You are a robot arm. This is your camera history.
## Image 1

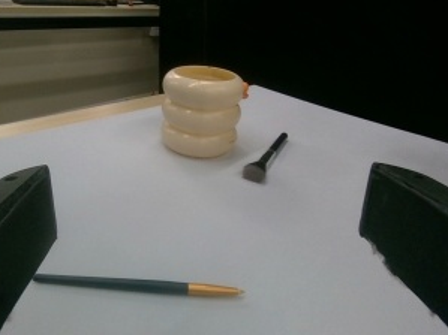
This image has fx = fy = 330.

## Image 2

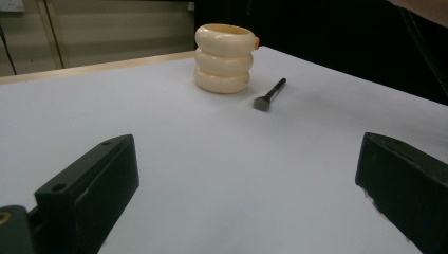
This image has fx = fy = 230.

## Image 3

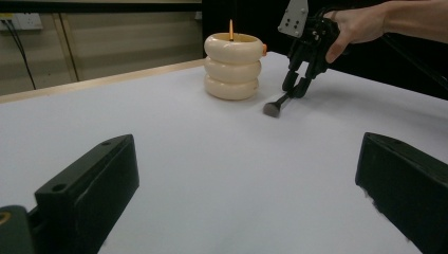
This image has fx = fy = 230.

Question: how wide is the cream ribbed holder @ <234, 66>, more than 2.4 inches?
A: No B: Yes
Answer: B

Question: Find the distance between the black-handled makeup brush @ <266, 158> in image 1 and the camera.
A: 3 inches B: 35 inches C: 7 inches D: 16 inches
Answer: D

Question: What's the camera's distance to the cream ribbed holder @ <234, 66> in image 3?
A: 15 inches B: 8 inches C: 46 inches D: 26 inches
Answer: A

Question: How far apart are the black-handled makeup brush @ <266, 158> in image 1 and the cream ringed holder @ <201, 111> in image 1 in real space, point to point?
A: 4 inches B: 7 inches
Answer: A

